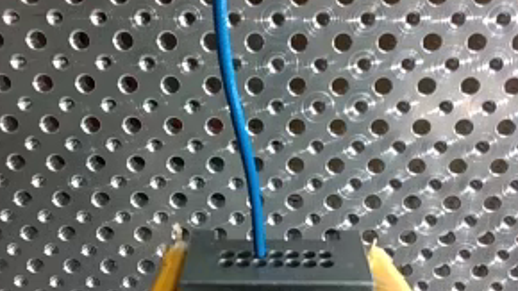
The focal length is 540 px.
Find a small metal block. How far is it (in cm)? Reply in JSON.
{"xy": [309, 282], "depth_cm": 11.0}
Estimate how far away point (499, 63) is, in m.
0.250
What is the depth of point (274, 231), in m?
0.284
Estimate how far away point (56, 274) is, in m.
0.296
